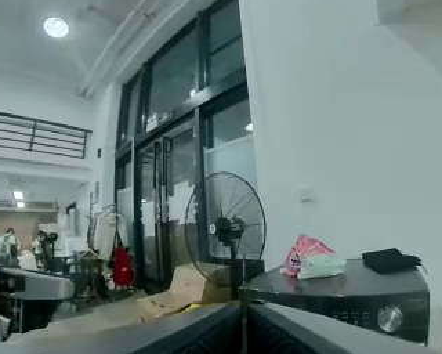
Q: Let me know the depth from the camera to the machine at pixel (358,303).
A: 1.3 feet
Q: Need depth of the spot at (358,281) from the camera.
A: 1.7 feet
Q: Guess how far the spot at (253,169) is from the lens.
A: 6.7 feet
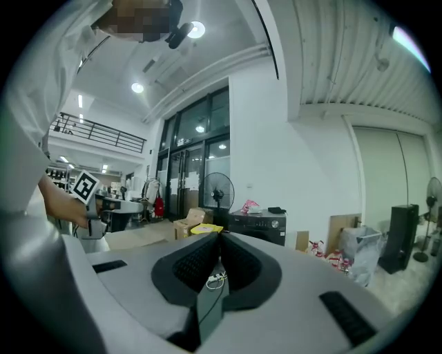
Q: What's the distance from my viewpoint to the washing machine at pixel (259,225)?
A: 3.1 feet
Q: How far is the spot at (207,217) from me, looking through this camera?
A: 6.9 feet
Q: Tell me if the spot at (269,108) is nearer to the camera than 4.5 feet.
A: No
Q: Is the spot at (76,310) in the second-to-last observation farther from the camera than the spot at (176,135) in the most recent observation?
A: No
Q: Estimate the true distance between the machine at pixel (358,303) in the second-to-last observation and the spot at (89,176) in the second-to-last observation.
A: 18.4 feet
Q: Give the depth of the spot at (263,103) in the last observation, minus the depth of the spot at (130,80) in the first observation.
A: -8.7 feet
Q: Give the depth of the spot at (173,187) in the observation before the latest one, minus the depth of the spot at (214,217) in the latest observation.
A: 1.8 feet
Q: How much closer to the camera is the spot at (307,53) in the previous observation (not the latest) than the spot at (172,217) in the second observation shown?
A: 5.7 feet
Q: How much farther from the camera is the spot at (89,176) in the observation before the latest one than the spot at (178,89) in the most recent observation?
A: 5.9 feet
